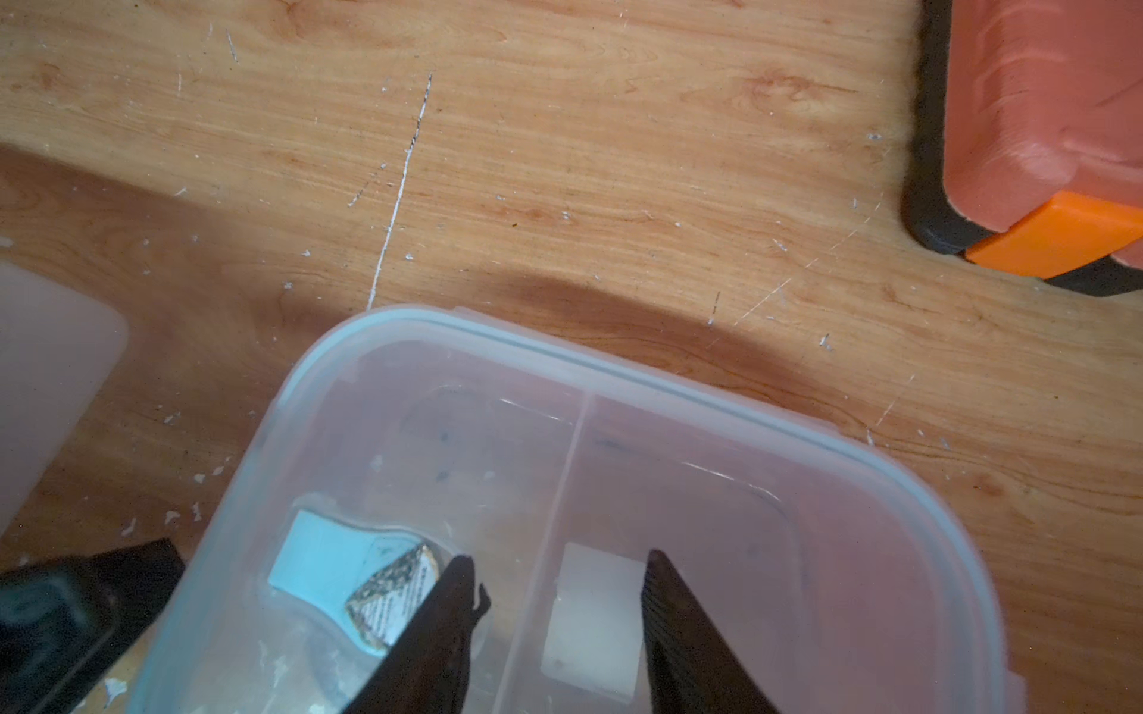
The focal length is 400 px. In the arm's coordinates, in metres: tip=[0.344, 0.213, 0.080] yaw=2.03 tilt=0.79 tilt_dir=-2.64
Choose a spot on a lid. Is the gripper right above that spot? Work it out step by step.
Lid: at (450, 432)
Spot straight below the gripper: (569, 541)
Error right in the picture ≈ -0.052 m
Error up in the picture ≈ 0.041 m
Picture right, in the arm's axes = (cos(yaw), sin(yaw)) = (cos(2.03), sin(2.03)) = (-0.443, 0.896)
Picture up, in the arm's axes = (-sin(yaw), cos(yaw)) = (-0.896, -0.443)
Move = error right * picture right + error up * picture up = -0.052 * (-0.443, 0.896) + 0.041 * (-0.896, -0.443) = (-0.014, -0.065) m
Target = tip + move = (0.344, 0.213) + (-0.014, -0.065) = (0.330, 0.148) m
Length of the move = sqrt((-0.014)^2 + (-0.065)^2) = 0.066 m
Lined up (within 0.02 m)? 0.066 >= 0.02, so no
